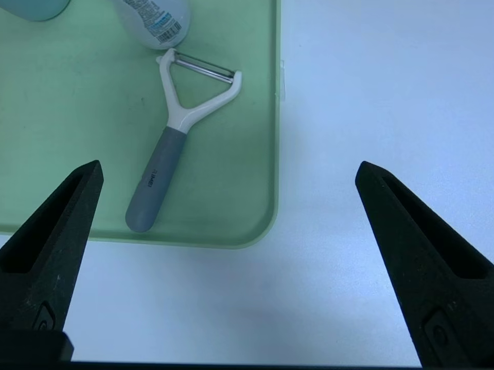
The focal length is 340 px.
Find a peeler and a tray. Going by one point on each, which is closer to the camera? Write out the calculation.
Peeler: at (147, 199), depth ≈ 25.6 cm
Tray: at (65, 108), depth ≈ 29.1 cm
Comparison: 25.6 < 29.1
Answer: peeler
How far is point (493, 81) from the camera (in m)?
0.216
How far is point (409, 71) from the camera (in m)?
0.228
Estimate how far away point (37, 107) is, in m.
0.298
